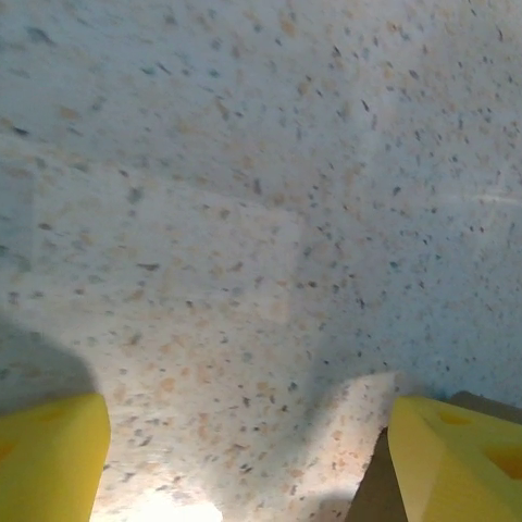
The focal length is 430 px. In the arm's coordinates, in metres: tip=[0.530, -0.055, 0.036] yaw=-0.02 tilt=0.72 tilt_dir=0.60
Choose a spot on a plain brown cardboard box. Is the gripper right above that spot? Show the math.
Plain brown cardboard box: pixel (376, 502)
Where the gripper would land: (202, 386)
Offset right in the image ≈ 0.059 m
Offset up in the image ≈ -0.050 m
Image right, in the arm's axes = (cos(yaw), sin(yaw)) = (cos(-0.02), sin(-0.02)) = (1.000, -0.020)
Image up, in the arm's axes = (-sin(yaw), cos(yaw)) = (0.020, 1.000)
Move = offset right · image right + offset up · image up = 0.059 · (1.000, -0.020) + (-0.050) · (0.020, 1.000) = (0.058, -0.051) m
Target = tip + move = (0.530, -0.055) + (0.058, -0.051) = (0.588, -0.106) m
Length of the move = √(0.058² + (-0.051)²) = 0.077 m
Lined up (within 0.02 m)? 0.077 ≥ 0.02, so no
